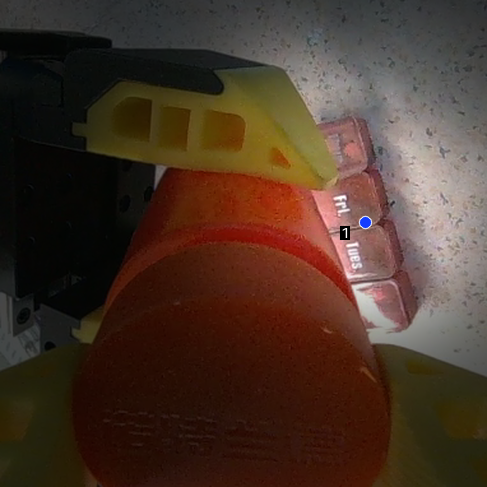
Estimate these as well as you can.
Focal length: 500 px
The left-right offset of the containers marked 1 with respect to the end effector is 7.0 cm to the right.
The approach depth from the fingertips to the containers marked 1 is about 15.6 cm.
